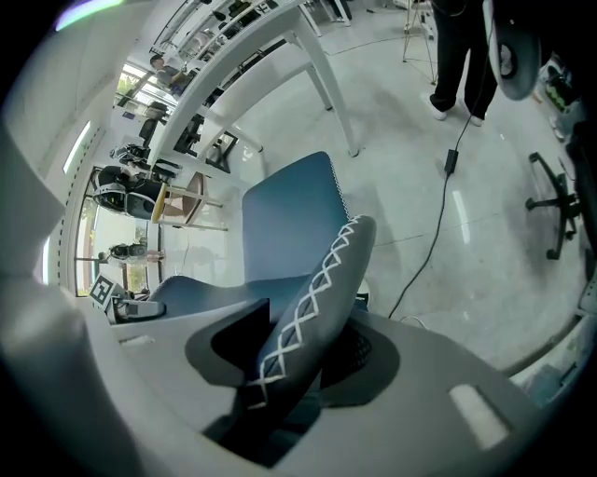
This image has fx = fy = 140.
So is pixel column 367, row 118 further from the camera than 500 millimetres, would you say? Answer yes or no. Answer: yes
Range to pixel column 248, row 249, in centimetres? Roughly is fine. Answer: 53 centimetres
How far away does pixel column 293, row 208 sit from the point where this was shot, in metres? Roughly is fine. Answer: 0.44 metres
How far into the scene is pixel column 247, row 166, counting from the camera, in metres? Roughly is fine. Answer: 1.24 metres
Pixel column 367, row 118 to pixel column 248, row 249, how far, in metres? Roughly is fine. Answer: 1.06 metres
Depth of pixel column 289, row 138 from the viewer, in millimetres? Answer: 1009 millimetres
